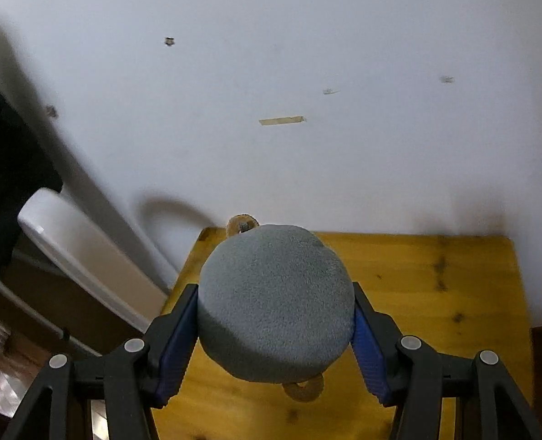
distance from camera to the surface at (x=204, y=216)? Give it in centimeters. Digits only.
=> 65.5
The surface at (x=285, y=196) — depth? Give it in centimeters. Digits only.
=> 53.5
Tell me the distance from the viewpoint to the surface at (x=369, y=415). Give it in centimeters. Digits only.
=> 31.0
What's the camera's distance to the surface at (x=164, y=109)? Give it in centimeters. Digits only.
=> 45.5
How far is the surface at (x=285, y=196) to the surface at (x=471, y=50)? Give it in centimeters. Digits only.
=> 41.0
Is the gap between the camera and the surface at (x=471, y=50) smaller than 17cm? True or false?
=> false
